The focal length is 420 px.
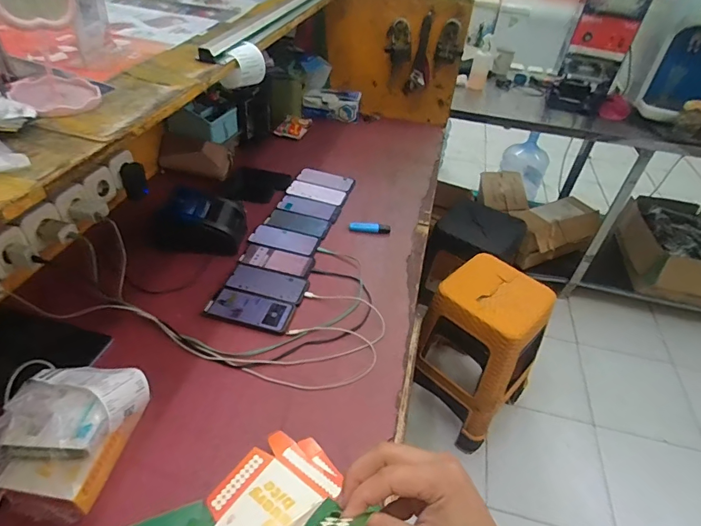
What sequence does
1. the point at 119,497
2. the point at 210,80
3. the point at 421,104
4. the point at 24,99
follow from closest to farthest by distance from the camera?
the point at 24,99 → the point at 119,497 → the point at 210,80 → the point at 421,104

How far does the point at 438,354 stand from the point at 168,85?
56.41 inches

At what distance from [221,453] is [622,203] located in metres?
1.961

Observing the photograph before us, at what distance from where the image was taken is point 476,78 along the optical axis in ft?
6.089

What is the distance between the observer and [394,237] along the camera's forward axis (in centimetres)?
107.6

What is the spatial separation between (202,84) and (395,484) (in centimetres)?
63.3

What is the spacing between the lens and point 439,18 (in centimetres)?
140.1

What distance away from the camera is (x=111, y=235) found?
34.86 inches

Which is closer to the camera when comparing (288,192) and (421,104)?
(288,192)

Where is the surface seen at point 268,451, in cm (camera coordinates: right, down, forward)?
(-12.1, 27.9, 62.0)

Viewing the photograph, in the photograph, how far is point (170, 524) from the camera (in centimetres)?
56.4

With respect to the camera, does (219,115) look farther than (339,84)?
No

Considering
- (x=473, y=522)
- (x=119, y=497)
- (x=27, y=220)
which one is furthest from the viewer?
(x=27, y=220)

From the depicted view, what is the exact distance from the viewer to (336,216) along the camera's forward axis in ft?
3.770

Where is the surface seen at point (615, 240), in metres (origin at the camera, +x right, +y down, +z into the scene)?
(1.207, -0.102, 1.924)

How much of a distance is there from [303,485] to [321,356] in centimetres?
24.2

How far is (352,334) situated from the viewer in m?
0.820

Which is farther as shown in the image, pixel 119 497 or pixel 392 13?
pixel 392 13

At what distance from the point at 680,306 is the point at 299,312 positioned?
6.706 ft

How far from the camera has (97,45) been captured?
0.657m

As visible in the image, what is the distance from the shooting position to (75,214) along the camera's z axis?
882 millimetres

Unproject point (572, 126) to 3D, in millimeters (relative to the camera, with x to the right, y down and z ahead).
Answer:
(975, -599, 1857)

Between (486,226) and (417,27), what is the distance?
91.5cm
